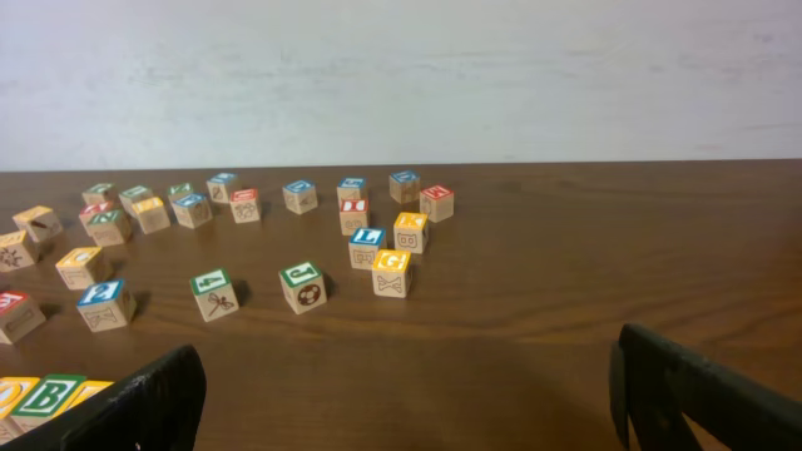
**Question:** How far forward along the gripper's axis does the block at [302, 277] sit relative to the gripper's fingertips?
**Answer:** ~226 mm

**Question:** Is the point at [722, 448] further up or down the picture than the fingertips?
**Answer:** Down

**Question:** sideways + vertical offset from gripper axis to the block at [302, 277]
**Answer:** Left 83 mm, down 116 mm

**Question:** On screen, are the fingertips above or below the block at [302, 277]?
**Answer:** Below

